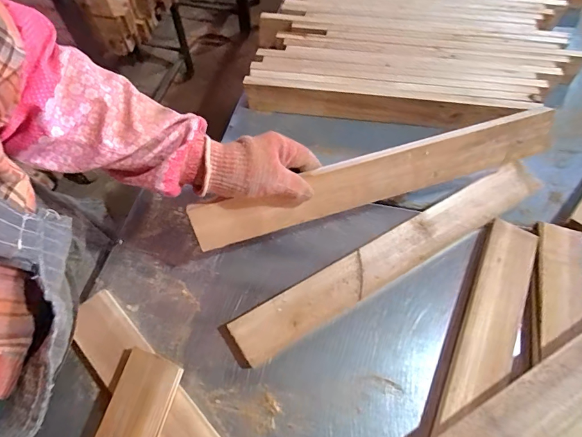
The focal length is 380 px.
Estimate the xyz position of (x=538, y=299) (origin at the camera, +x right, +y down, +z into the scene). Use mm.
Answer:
(311, 102, 473)

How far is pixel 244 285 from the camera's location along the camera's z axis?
0.52m

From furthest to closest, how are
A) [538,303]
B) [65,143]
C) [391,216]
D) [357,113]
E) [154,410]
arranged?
1. [357,113]
2. [391,216]
3. [538,303]
4. [154,410]
5. [65,143]

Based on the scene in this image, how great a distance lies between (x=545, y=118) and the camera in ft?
1.59

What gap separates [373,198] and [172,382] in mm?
319

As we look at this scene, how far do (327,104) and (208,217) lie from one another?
32.7 centimetres

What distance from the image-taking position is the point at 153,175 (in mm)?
373

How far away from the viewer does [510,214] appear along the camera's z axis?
57.2 cm

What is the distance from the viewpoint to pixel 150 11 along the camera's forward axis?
3.655 ft

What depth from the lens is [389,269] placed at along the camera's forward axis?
19.46 inches

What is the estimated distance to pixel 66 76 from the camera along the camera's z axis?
31.9 centimetres

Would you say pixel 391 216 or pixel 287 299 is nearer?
pixel 287 299

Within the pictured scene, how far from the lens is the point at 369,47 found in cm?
68.8

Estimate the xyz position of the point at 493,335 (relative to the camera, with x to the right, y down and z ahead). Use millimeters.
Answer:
(245, 142, 454)

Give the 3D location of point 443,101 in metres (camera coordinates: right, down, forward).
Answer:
(0.252, -0.192, 0.620)

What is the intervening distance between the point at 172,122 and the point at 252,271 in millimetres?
237

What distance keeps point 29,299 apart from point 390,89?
57.7cm

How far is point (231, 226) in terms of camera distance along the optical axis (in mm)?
452

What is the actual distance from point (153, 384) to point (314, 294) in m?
0.21

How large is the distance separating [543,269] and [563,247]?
2.08 inches

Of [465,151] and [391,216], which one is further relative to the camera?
[391,216]

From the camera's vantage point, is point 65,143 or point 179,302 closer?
point 65,143

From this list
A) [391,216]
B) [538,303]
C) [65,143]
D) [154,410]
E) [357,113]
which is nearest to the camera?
[65,143]
